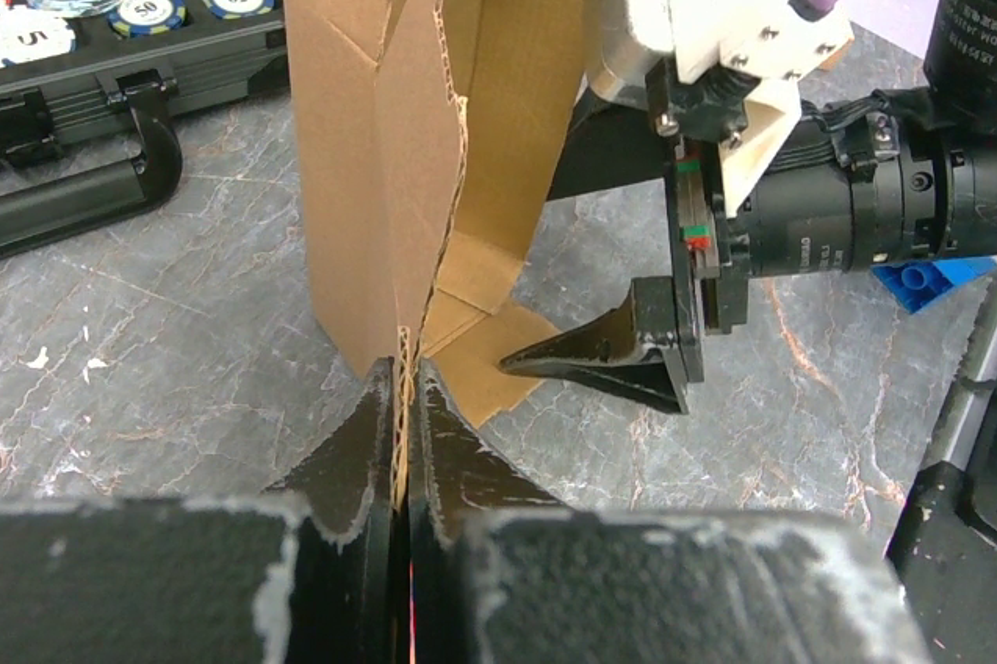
Operator: Which side edge, left or right, would the blue block at 917,281 leave the frame through if it took the shortest horizontal path out?
Robot: right
Operator: If the blue block at 917,281 were knocked straight sideways toward the farther of the photo's left and right edges, which edge would it head for, left or right?
Robot: left
